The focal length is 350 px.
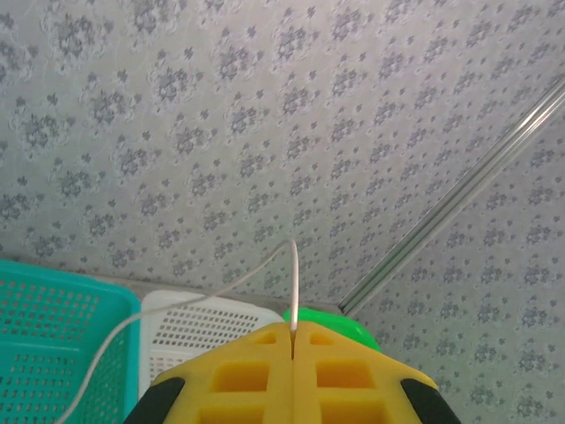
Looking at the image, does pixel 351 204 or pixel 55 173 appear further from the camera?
pixel 351 204

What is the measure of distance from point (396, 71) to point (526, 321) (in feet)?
1.892

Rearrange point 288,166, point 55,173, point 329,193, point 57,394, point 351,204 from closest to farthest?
point 57,394
point 55,173
point 288,166
point 329,193
point 351,204

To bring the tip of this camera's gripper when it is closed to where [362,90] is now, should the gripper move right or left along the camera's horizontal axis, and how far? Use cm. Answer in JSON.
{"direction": "right", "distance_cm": 12.5}

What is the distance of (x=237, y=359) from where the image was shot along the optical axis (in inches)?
2.81

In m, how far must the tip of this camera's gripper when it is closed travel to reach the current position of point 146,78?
0.443

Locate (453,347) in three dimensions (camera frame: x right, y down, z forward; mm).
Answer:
(390, 316, 803)

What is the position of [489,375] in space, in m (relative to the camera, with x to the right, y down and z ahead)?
(0.436, 0.351, 0.736)

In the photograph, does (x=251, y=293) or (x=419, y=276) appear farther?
(x=419, y=276)

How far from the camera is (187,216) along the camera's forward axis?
2.002 feet

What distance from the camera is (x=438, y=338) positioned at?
0.834m

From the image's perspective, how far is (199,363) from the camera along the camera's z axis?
0.069m

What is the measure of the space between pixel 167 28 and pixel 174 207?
0.277m

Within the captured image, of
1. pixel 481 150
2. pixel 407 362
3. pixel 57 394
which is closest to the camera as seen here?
pixel 57 394

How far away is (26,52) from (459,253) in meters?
0.896

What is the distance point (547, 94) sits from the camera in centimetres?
75.4

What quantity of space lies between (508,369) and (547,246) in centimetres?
27.0

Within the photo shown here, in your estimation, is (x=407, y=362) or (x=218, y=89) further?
(x=407, y=362)

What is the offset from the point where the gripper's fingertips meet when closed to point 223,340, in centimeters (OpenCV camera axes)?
(-11.1, 18.7, 50.6)

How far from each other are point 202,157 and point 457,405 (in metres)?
0.763

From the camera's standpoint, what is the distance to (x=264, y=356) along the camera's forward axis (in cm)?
7.2

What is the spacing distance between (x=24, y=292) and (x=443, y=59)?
72.0 centimetres

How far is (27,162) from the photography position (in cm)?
45.1

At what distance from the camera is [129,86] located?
43.9 centimetres

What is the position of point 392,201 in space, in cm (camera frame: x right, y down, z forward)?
(24.6, -2.5, 80.8)

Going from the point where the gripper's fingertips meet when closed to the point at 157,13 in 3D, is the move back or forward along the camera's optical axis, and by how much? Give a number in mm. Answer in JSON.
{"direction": "forward", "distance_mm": 308}

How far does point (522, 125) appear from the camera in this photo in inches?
30.80
